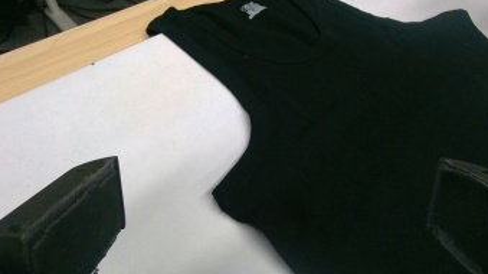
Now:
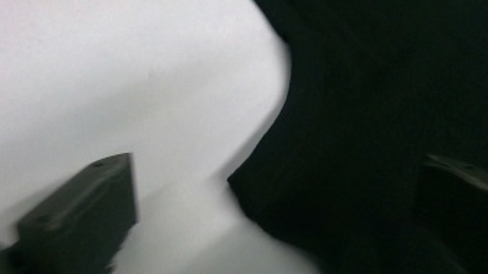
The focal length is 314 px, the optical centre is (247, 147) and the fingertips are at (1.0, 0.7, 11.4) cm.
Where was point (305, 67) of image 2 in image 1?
[259, 128]
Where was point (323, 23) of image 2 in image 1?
[272, 99]
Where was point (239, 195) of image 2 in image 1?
[218, 200]
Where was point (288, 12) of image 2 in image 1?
[251, 96]
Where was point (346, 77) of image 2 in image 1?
[285, 130]
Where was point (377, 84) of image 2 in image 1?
[307, 132]
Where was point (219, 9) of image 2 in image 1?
[210, 100]
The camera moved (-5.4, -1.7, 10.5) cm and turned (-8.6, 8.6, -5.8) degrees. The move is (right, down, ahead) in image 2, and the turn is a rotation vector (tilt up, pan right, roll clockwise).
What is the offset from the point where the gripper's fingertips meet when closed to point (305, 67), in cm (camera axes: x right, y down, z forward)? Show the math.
In image 1: (259, 128)
Lens distortion: small
Without the rotation = (259, 128) rotated by (8.6, -8.6, 5.8) degrees = (216, 79)
Shift in x = 216 - 305 = -89 px
Pixels from centre = 216 - 247 = -31 px
Depth = (focal length * move right - pixels from centre * move ahead) / shift = (314 * (-5.4) - (-31) * 10.5) / (-89) = (-1695.6 - (-325.5)) / (-89) = -1370.1 / (-89) = 15.4 cm
Right of the camera = (x - centre x) * depth / focal length = (305 - 247) * 15.4 / 314 = 2.8 cm
Down from the camera = (y - centre y) * depth / focal length = (67 - 147) * 15.4 / 314 = -3.9 cm
Offset = (right, down, depth) - fingertips = (2.8, -3.9, 15.4) - (1.0, 0.7, 11.4) = (1.8, -4.6, 4.0) cm
Would the fingertips close on that exact spot? no
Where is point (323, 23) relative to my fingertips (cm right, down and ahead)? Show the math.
In image 1: (272, 99)
Lens distortion: small
Without the rotation = (272, 99) rotated by (8.6, -8.6, 5.8) degrees = (232, 50)
Shift in x = 232 - 323 = -91 px
Pixels from centre = 232 - 247 = -15 px
Depth = (focal length * move right - pixels from centre * move ahead) / shift = (314 * (-5.4) - (-15) * 10.5) / (-91) = (-1695.6 - (-157.5)) / (-91) = -1538.1 / (-91) = 16.9 cm
Right of the camera = (x - centre x) * depth / focal length = (323 - 247) * 16.9 / 314 = 4.1 cm
Down from the camera = (y - centre y) * depth / focal length = (23 - 147) * 16.9 / 314 = -6.7 cm
Offset = (right, down, depth) - fingertips = (4.1, -6.7, 16.9) - (1.0, 0.7, 11.4) = (3.1, -7.4, 5.5) cm
Would the fingertips close on that exact spot? no
